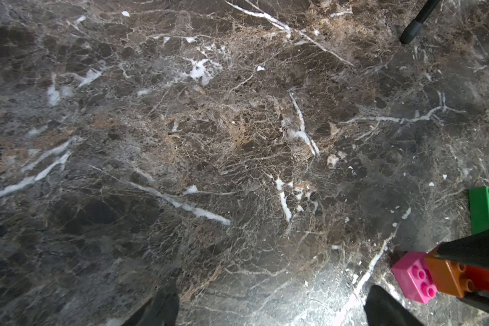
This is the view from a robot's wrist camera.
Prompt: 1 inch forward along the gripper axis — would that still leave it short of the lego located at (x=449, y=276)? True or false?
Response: True

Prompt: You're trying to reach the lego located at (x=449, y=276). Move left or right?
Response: Going by the photo, right.

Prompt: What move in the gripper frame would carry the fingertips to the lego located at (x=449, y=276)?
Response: It's 0.154 m right, 0.062 m down and 0.060 m forward in the gripper's frame.

